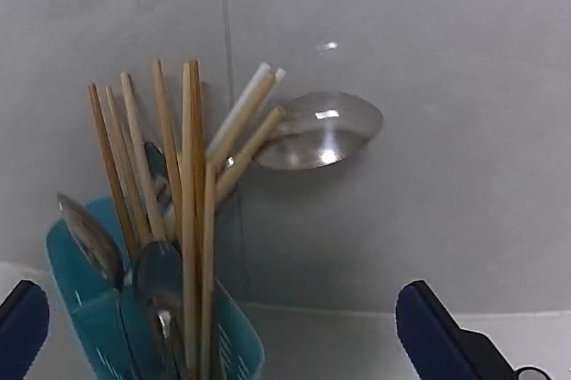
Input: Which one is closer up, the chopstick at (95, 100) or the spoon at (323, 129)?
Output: the spoon
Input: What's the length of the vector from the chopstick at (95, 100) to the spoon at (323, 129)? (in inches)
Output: ~5 in
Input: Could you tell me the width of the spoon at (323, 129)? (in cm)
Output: ~5 cm
